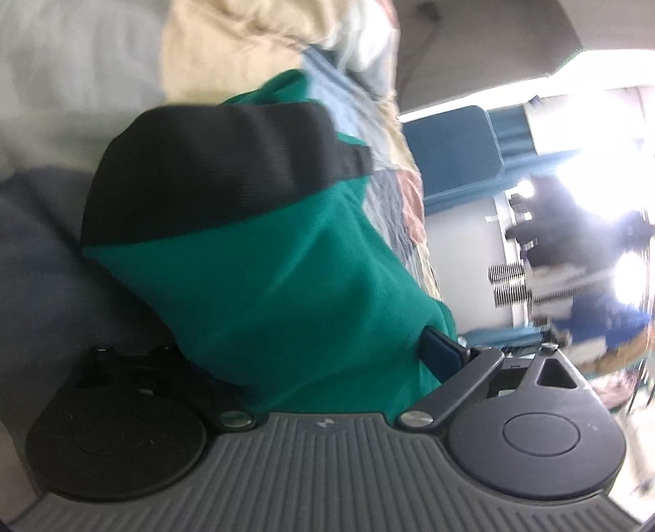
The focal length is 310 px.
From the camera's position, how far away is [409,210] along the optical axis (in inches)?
30.39

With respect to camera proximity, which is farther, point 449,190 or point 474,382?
point 449,190

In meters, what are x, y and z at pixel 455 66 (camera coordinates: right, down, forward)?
(0.634, -0.960, 1.218)

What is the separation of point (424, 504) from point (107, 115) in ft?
0.66

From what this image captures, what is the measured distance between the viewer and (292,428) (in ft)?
0.18

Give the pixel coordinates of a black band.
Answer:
(213, 164)

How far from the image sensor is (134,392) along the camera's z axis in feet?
0.20

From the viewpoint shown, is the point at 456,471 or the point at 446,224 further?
the point at 446,224

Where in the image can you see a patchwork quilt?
(49, 82)

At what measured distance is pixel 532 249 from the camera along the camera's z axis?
1402 millimetres

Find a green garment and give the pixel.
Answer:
(266, 278)

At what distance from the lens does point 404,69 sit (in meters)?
1.33

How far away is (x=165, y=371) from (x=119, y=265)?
0.04m

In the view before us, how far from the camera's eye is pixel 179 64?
0.18m

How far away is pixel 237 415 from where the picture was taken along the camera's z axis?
0.202 ft

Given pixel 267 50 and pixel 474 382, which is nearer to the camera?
pixel 474 382

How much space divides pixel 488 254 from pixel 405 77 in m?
1.65

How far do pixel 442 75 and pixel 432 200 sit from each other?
1.18 metres

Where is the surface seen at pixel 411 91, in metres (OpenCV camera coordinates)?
(0.419, -0.849, 1.359)

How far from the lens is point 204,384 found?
2.88 inches
